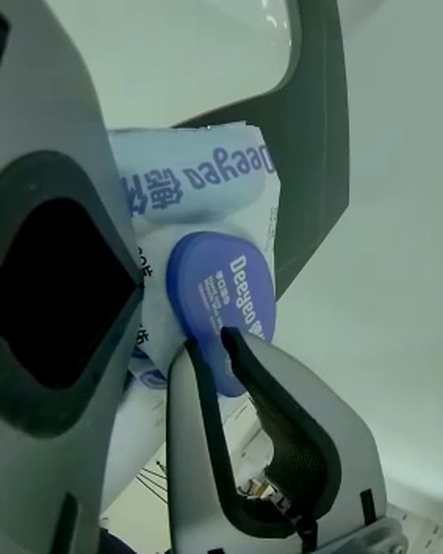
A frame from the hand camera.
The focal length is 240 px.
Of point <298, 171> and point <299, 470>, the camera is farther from point <298, 171>.
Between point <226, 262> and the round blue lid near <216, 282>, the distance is 12 mm.
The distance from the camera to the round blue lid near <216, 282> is 127 mm.
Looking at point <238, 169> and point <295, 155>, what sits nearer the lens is point <238, 169>.
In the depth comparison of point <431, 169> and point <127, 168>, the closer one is point <127, 168>.
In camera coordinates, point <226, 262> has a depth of 128 mm.
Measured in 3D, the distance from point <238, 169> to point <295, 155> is 106 mm.
